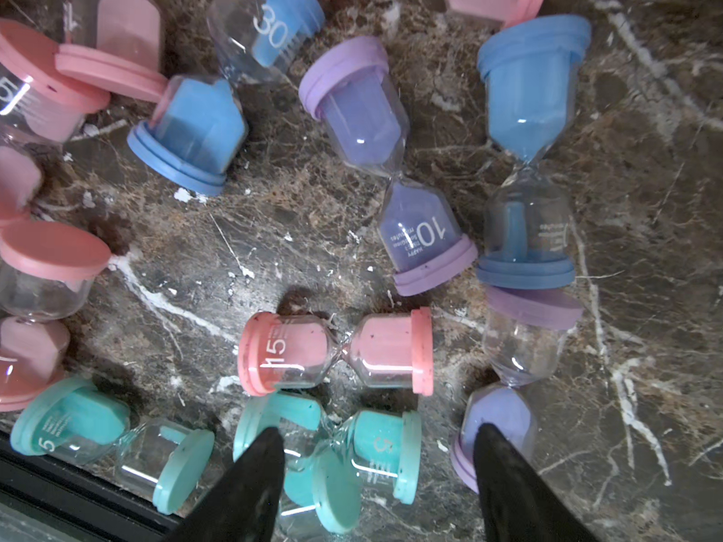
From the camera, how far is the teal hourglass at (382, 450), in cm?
16.5
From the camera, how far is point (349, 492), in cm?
18.1
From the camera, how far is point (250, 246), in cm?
18.8
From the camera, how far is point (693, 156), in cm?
14.4
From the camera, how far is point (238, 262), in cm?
19.1
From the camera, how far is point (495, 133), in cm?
13.6
